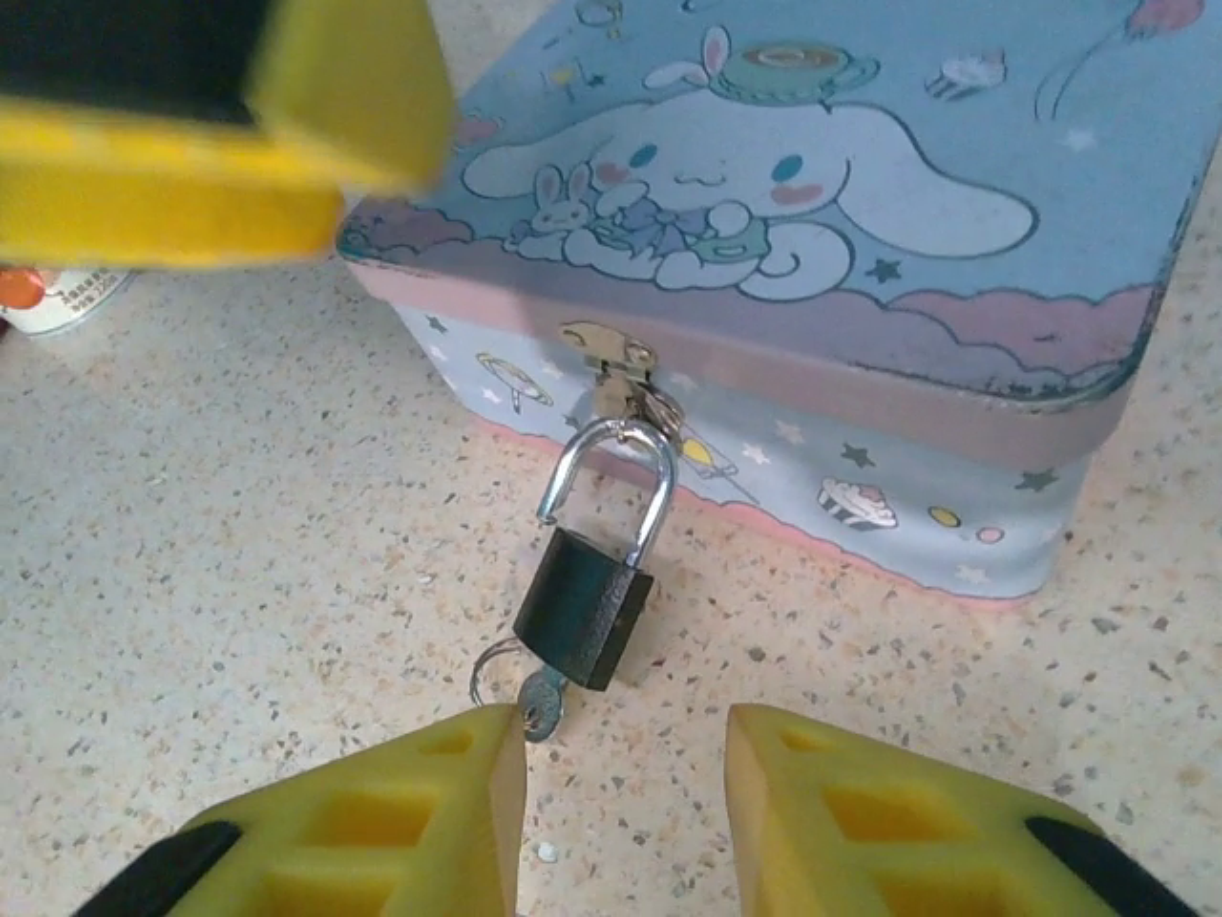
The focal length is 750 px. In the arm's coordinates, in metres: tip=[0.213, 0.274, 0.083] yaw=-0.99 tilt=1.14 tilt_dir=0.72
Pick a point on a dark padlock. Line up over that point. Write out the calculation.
Dark padlock: pixel (585, 606)
Spot straight below the gripper: (735, 854)
Error right in the image ~ -0.024 m
Error up in the image ~ 0.047 m
Image right, in the arm's axes = (cos(yaw), sin(yaw)) = (cos(-0.99), sin(-0.99)) = (0.549, -0.836)
Image up, in the arm's axes = (-sin(yaw), cos(yaw)) = (0.836, 0.549)
Move = error right * image right + error up * image up = -0.024 * (0.549, -0.836) + 0.047 * (0.836, 0.549) = (0.026, 0.046) m
Target = tip + move = (0.213, 0.274) + (0.026, 0.046) = (0.239, 0.320) m
Distance to move = sqrt(0.026**2 + 0.046**2) = 0.053 m
Already lined up (within 0.02 m)? 0.053 >= 0.02, so no
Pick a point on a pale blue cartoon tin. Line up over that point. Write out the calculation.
Pale blue cartoon tin: pixel (804, 191)
Spot straight below the gripper: (735, 854)
Error right in the image ~ 0.038 m
Error up in the image ~ 0.098 m
Image right, in the arm's axes = (cos(yaw), sin(yaw)) = (cos(-0.99), sin(-0.99)) = (0.549, -0.836)
Image up, in the arm's axes = (-sin(yaw), cos(yaw)) = (0.836, 0.549)
Move = error right * image right + error up * image up = 0.038 * (0.549, -0.836) + 0.098 * (0.836, 0.549) = (0.103, 0.022) m
Target = tip + move = (0.213, 0.274) + (0.103, 0.022) = (0.316, 0.296) m
Distance to move = sqrt(0.103**2 + 0.022**2) = 0.105 m
Already lined up (within 0.02 m)? 0.105 >= 0.02, so no
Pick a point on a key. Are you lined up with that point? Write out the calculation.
Key: pixel (541, 711)
Spot straight below the gripper: (735, 854)
Error right in the image ~ -0.042 m
Error up in the image ~ 0.032 m
Image right, in the arm's axes = (cos(yaw), sin(yaw)) = (cos(-0.99), sin(-0.99)) = (0.549, -0.836)
Image up, in the arm's axes = (-sin(yaw), cos(yaw)) = (0.836, 0.549)
Move = error right * image right + error up * image up = -0.042 * (0.549, -0.836) + 0.032 * (0.836, 0.549) = (0.004, 0.053) m
Target = tip + move = (0.213, 0.274) + (0.004, 0.053) = (0.217, 0.327) m
Distance to move = sqrt(0.004**2 + 0.053**2) = 0.053 m
Lined up (within 0.02 m)? 0.053 >= 0.02, so no
